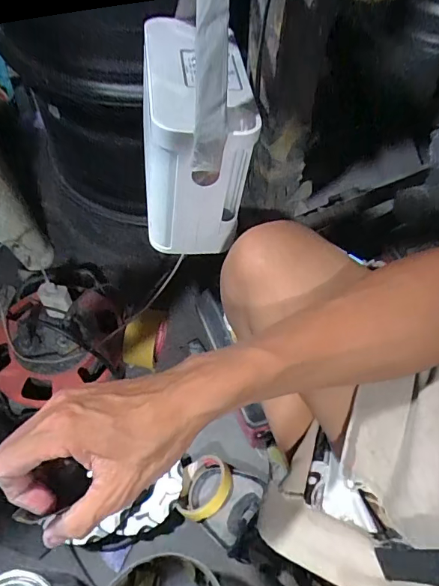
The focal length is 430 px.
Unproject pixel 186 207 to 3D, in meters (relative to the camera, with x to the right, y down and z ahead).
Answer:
(-0.033, -0.084, 0.424)

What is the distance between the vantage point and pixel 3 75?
0.96 meters

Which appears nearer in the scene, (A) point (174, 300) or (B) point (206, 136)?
(B) point (206, 136)

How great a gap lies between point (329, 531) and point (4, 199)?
2.102ft

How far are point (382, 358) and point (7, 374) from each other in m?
0.52

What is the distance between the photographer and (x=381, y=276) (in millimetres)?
334

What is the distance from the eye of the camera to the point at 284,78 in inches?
16.86

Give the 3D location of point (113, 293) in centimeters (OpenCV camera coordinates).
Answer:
(-16.7, 0.1, 68.4)

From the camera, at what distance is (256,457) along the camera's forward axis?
657 millimetres

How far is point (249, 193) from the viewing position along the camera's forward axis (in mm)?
520

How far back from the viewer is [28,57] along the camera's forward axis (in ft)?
2.06

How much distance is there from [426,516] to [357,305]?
0.17 m

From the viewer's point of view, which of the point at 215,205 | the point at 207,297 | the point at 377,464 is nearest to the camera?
the point at 377,464

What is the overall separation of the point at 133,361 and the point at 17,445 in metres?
0.41

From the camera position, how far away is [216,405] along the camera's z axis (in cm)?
29.2

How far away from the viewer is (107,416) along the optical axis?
0.922 ft

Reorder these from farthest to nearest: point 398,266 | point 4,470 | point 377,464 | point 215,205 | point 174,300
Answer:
point 174,300, point 215,205, point 377,464, point 398,266, point 4,470

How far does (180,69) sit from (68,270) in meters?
0.42

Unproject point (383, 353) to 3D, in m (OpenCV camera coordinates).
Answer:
(0.121, 0.044, 0.320)

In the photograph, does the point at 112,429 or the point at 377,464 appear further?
the point at 377,464

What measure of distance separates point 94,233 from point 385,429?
65.2cm

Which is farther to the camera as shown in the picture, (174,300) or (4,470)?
(174,300)

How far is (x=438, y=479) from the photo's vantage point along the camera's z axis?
0.33m
